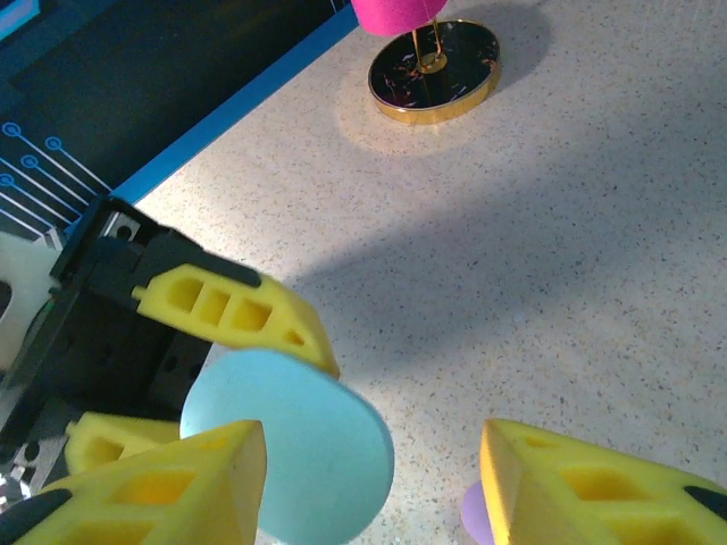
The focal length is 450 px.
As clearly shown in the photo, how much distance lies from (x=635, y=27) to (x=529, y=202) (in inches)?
9.96

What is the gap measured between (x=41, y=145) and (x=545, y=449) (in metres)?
0.672

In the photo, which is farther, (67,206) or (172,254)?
(67,206)

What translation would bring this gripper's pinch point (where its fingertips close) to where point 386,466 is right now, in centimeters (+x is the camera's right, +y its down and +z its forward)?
(0.4, 1.3, 1.9)

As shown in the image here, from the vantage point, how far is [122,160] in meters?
0.621

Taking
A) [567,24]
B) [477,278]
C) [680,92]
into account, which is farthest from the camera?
[567,24]

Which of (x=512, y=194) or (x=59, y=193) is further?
(x=59, y=193)

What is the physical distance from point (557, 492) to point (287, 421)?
0.244 feet

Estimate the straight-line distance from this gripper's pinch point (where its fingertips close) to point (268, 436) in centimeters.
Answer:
3.8

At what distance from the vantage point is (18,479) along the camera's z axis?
0.132m

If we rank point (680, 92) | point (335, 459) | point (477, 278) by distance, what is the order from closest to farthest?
point (335, 459) < point (477, 278) < point (680, 92)

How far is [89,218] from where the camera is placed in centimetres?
15.6

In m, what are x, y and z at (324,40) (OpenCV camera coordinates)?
(-0.060, -0.348, 0.649)

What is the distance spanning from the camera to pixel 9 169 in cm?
54.4

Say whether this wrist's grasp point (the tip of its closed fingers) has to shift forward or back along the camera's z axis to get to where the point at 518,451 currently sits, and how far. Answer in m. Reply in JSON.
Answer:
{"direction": "back", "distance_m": 0.020}

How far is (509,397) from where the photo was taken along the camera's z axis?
34.1 cm

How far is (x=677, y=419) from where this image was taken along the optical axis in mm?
302

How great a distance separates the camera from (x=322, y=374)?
12.2cm

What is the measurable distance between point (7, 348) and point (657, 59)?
1.876ft

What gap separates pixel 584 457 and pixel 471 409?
11.30 inches

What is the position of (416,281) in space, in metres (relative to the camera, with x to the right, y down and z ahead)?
(0.047, 0.004, 0.412)

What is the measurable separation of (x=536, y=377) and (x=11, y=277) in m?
0.327

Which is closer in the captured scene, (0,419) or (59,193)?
(0,419)

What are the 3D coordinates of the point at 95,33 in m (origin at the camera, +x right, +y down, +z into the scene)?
(-0.315, -0.285, 0.515)

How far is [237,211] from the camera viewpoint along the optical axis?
52.4 cm

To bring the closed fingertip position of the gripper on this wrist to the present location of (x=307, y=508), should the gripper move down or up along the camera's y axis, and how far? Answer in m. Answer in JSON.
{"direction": "down", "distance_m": 0.024}

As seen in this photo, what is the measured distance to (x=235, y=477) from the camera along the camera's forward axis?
75mm
